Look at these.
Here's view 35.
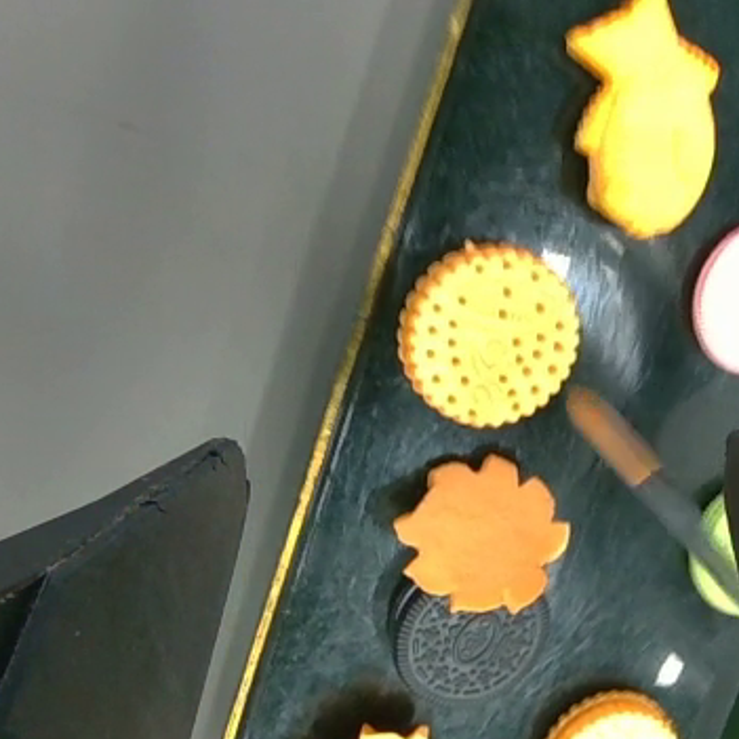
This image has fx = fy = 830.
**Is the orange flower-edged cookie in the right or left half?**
Right.

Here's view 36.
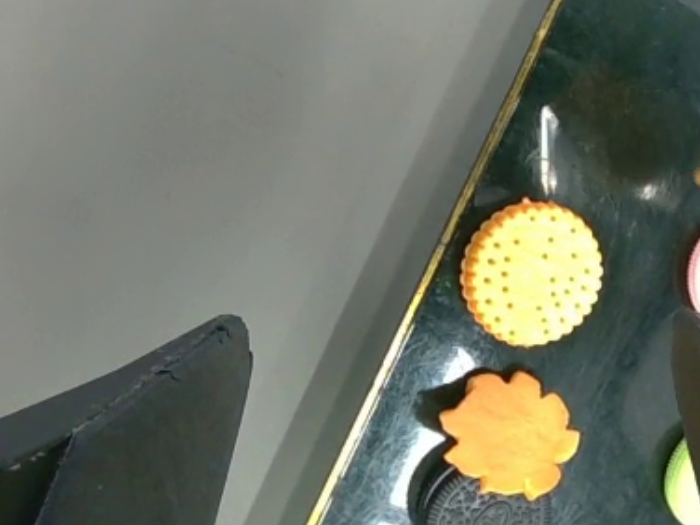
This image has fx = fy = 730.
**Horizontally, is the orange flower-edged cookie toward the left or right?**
Right.

